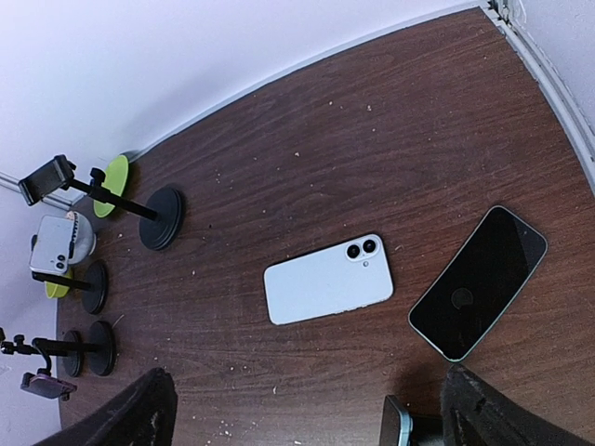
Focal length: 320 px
Query: Which sits in front relative to the camera, the spot at (212, 152) or the spot at (355, 373)?
Result: The spot at (355, 373), by the look of it.
Query: Report the depth value at the spot at (541, 334).
Result: Approximately 22.1 centimetres.
Query: closer one? the spot at (199, 238) / the spot at (428, 334)
Result: The spot at (428, 334) is closer.
Query: In this photo, does the spot at (276, 408) lie less than 40 centimetres from the point the shot was taken from? (yes/no)
Result: Yes
